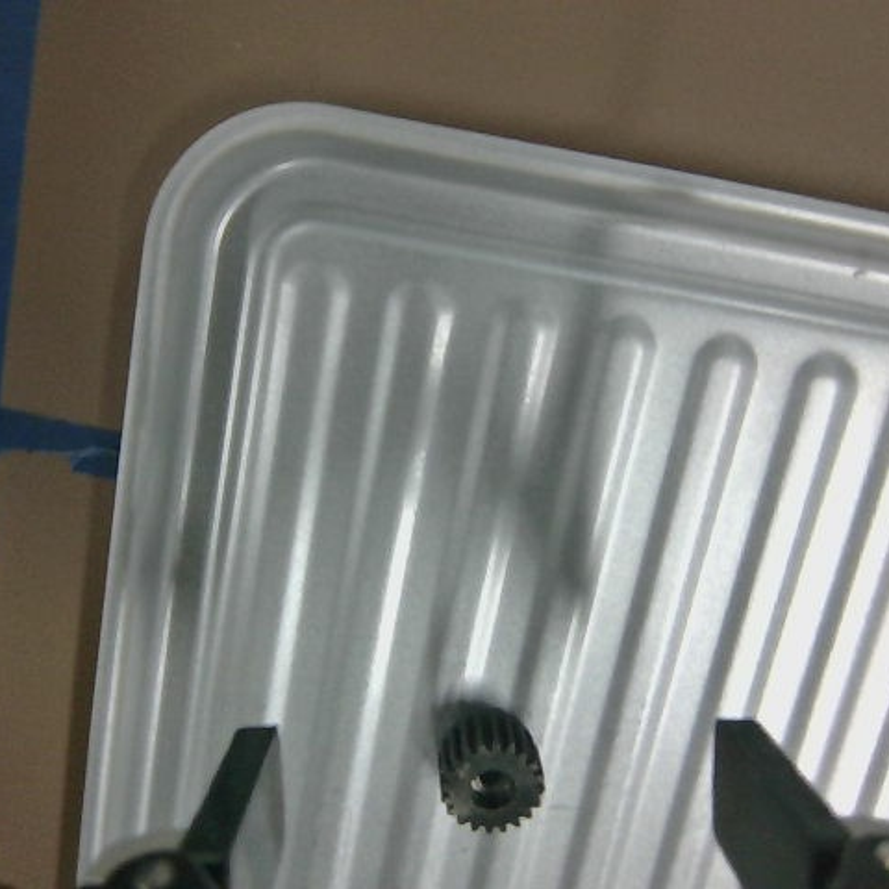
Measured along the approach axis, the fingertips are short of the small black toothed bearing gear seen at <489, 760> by 0.5 inches.
